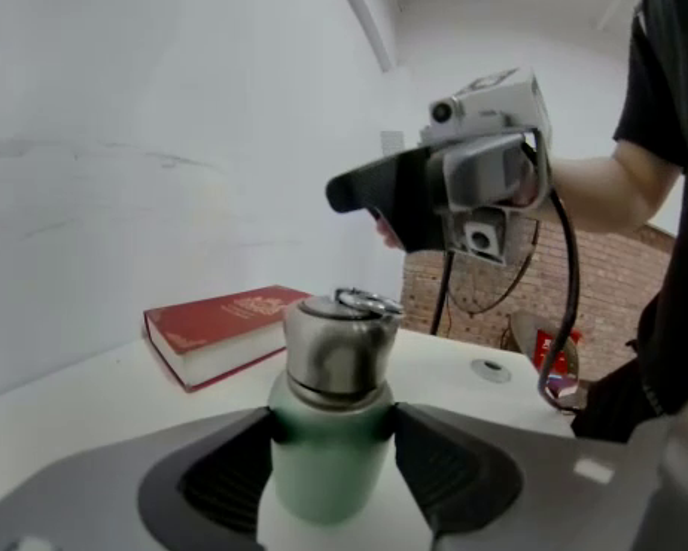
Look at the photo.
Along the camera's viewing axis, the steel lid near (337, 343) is 7.4 centimetres out.
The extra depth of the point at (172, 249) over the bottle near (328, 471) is 24.2 centimetres.
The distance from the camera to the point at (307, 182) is 68.5 centimetres.
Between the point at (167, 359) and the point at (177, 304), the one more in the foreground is the point at (167, 359).
